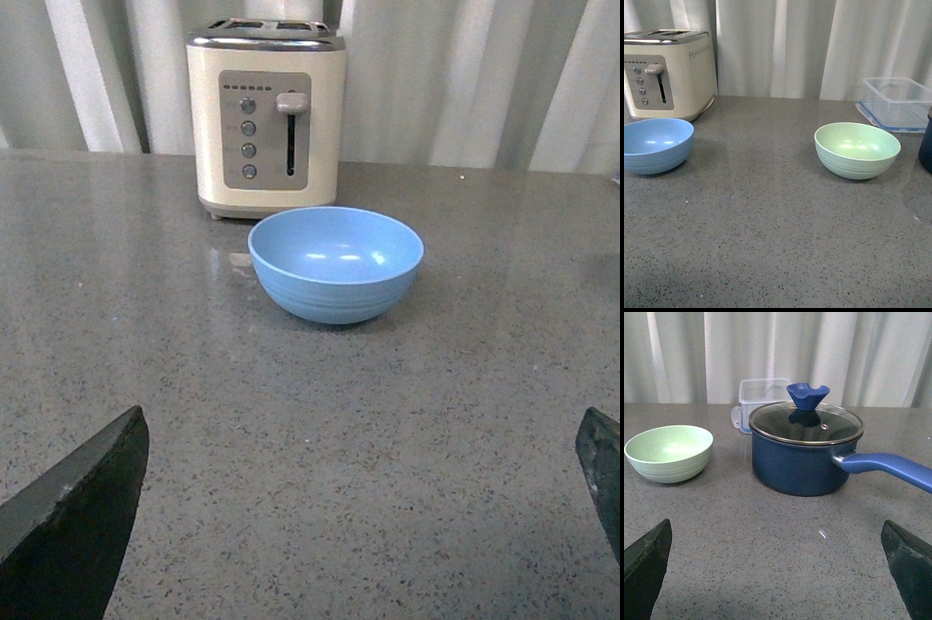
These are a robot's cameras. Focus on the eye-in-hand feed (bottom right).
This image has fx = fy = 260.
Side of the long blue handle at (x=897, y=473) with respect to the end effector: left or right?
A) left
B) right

B

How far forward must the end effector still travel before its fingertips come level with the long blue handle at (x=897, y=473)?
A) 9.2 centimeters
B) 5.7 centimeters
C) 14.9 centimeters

C

